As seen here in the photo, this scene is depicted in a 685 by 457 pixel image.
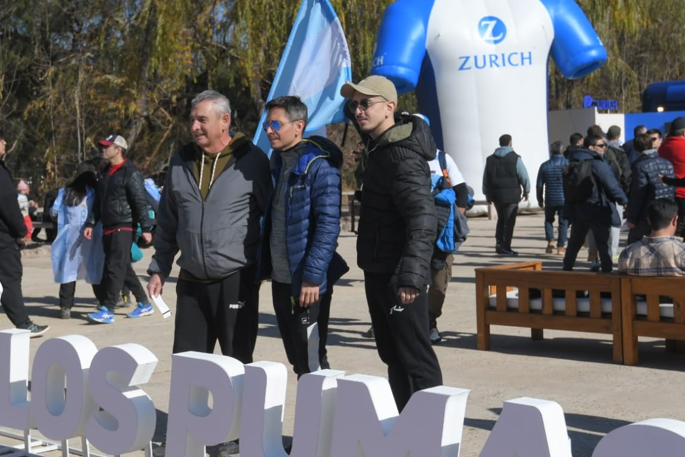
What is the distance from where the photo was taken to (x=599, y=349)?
800 cm

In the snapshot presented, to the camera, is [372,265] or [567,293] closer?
[372,265]

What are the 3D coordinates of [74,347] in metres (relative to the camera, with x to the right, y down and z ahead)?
(-1.17, 0.52, 4.77)

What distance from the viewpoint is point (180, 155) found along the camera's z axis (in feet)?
17.7

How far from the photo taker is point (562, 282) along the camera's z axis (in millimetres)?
7590

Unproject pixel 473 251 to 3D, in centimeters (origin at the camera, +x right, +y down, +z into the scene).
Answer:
(180, 31, 1531)

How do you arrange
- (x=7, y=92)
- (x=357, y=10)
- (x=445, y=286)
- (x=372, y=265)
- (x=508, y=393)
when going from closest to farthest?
1. (x=372, y=265)
2. (x=508, y=393)
3. (x=445, y=286)
4. (x=357, y=10)
5. (x=7, y=92)

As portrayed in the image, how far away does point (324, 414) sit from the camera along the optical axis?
3.95m

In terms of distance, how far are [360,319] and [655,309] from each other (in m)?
3.12

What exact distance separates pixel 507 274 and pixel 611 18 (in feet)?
62.1

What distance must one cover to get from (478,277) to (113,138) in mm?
3498

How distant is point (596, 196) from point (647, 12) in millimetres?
17619

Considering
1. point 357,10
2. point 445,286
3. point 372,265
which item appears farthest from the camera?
point 357,10

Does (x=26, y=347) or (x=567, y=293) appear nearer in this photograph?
(x=26, y=347)

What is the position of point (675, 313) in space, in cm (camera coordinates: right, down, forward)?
(208, 53, 703)

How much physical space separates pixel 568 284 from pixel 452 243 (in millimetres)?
827

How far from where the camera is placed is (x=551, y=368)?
7.36m

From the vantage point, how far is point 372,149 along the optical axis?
4852 mm

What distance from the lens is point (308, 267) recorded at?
16.3 feet

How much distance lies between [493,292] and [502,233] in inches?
209

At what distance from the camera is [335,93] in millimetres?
10675

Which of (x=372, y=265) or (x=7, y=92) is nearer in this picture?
(x=372, y=265)

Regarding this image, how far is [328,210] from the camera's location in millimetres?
5018
